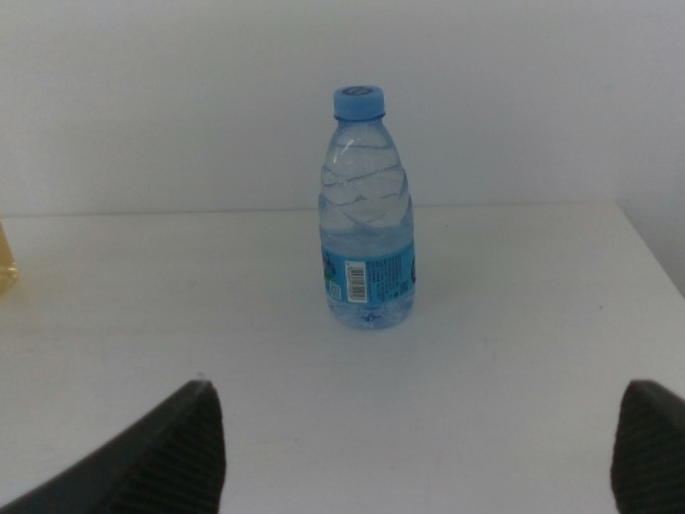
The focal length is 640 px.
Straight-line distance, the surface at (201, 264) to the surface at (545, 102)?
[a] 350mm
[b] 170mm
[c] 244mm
[a] 350mm
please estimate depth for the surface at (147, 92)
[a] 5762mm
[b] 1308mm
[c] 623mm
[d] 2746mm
[c] 623mm
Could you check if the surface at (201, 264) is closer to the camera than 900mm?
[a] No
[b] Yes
[b] Yes
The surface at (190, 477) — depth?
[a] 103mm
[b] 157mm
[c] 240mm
[a] 103mm
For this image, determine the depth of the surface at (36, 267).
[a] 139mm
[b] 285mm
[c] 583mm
[c] 583mm
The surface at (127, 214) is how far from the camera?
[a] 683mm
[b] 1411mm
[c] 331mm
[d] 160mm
[a] 683mm
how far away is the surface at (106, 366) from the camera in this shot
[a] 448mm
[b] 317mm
[a] 448mm
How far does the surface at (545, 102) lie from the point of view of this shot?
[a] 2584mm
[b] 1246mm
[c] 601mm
[c] 601mm
